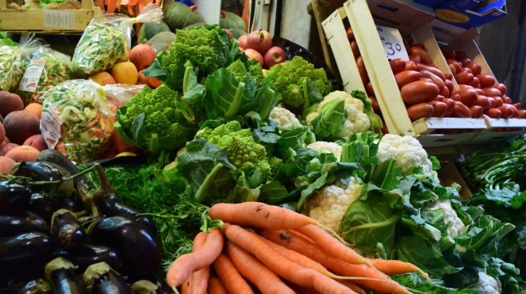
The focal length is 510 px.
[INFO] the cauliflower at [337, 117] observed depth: 123 cm
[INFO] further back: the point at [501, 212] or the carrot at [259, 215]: the point at [501, 212]
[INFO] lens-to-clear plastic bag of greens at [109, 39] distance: 136 cm
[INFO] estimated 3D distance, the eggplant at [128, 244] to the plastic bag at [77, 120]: 51 cm
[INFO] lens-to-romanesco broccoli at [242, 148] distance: 87 cm
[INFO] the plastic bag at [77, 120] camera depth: 111 cm
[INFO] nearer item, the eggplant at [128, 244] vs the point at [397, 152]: the eggplant at [128, 244]
